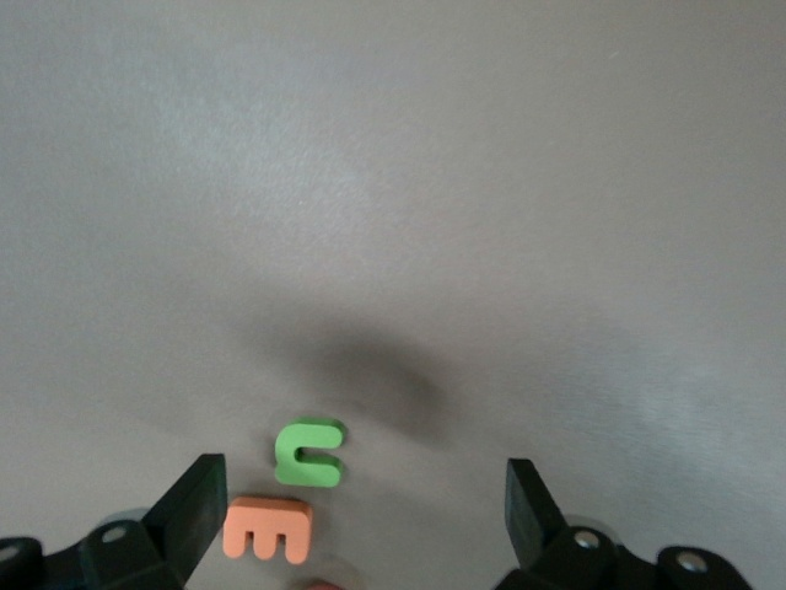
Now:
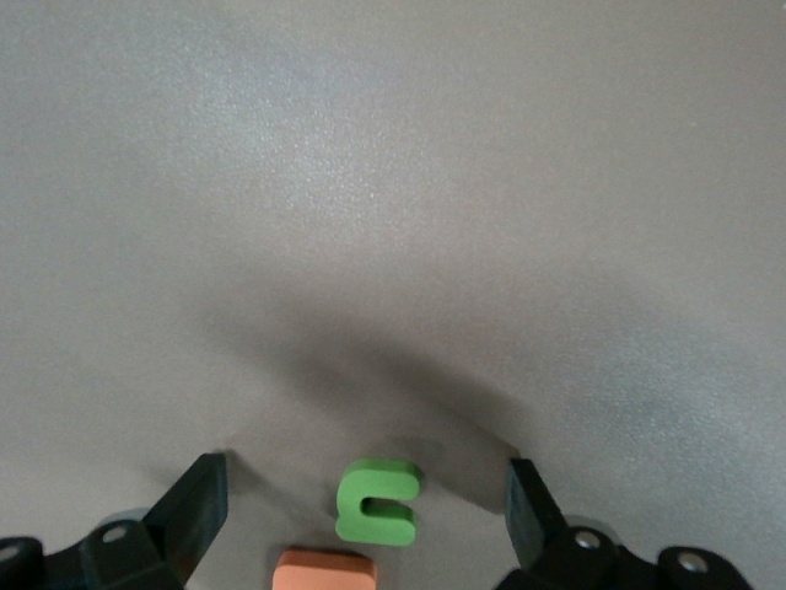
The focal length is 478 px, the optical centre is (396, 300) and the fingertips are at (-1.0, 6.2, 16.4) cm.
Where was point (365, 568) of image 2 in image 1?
[301, 508]
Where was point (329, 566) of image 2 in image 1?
[272, 506]
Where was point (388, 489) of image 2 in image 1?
[316, 440]
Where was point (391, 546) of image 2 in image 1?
[320, 487]
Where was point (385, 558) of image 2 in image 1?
[316, 498]
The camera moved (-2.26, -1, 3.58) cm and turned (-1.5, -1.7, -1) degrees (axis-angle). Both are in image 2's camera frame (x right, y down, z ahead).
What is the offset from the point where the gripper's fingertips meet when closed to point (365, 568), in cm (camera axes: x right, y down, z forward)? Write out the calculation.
In image 1: (301, 508)
Lens distortion: small
Corrected for the turn = (301, 508) rotated by (1.5, 1.7, 1) degrees = (313, 491)
Disparity in y = 491 - 568 = -77 px
Pixels from centre = 491 - 300 = 191 px
Depth = (focal length * move down - pixels from centre * move ahead) / disparity = (478 * (-1) - 191 * 3.58) / (-77) = (-478 - 683.78) / (-77) = -1161.78 / (-77) = 15.1 cm
Right of the camera = (x - centre x) * depth / focal length = (365 - 396) * 15.1 / 478 = -1.0 cm
Down from the camera = (y - centre y) * depth / focal length = (568 - 300) * 15.1 / 478 = 8.5 cm
Offset = (right, down, depth) - fingertips = (-1.0, 8.5, 15.1) - (-1.0, 6.2, 16.4) = (0.0, 2.3, -1.3) cm
Between the fingers? no
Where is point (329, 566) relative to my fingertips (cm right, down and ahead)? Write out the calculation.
In image 1: (272, 506)
Lens distortion: small
Corrected for the turn = (272, 506) rotated by (1.5, 1.7, 1) degrees = (285, 488)
Disparity in y = 488 - 566 = -78 px
Pixels from centre = 488 - 300 = 188 px
Depth = (focal length * move down - pixels from centre * move ahead) / disparity = (478 * (-1) - 188 * 3.58) / (-78) = (-478 - 673.04) / (-78) = -1151.04 / (-78) = 14.8 cm
Right of the camera = (x - centre x) * depth / focal length = (329 - 396) * 14.8 / 478 = -2.1 cm
Down from the camera = (y - centre y) * depth / focal length = (566 - 300) * 14.8 / 478 = 8.2 cm
Offset = (right, down, depth) - fingertips = (-2.1, 8.2, 14.8) - (-1.0, 6.2, 16.4) = (-1.1, 2.0, -1.6) cm
Between the fingers? no
